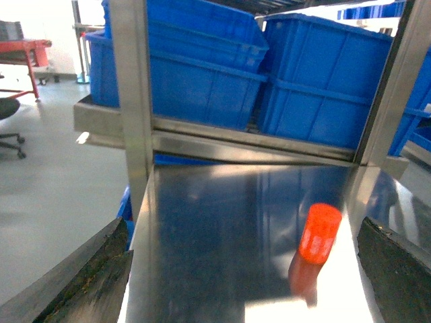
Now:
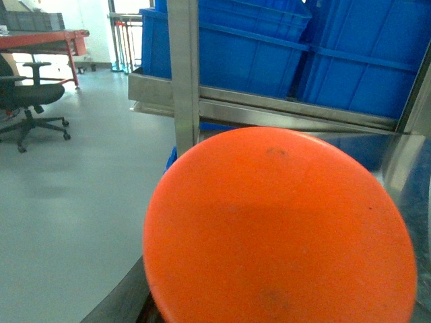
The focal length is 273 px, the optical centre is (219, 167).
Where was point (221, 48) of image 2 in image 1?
[177, 77]
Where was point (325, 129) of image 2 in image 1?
[285, 162]
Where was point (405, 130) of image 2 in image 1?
[362, 162]
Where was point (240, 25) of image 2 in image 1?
[196, 55]
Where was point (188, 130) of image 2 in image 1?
[141, 166]
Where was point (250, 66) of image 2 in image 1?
[208, 95]
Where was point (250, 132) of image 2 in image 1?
moved
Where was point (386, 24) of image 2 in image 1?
[340, 59]
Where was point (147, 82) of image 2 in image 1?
[94, 113]
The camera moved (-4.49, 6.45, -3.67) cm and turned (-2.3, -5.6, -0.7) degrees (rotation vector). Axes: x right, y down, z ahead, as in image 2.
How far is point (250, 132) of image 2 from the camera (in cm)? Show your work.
Same point in image 1: it moved, so can't triangulate
Depth ≈ 8.3 cm
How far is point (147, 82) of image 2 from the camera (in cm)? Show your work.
Same point in image 1: (94, 113)
Lens distortion: small
Corrected for the turn = (94, 113) rotated by (2.3, 5.6, 0.7) degrees = (125, 102)
Parallax in x = 125 - 147 = -22 px
Pixels from centre = 125 - 219 = -94 px
Depth = (focal length · move right - pixels from centre · move ahead) / parallax = (273 · (-4.49) - (-94) · (-3.67)) / (-22) = (-1225.77 - 344.98) / (-22) = -1570.75 / (-22) = 71.4 cm
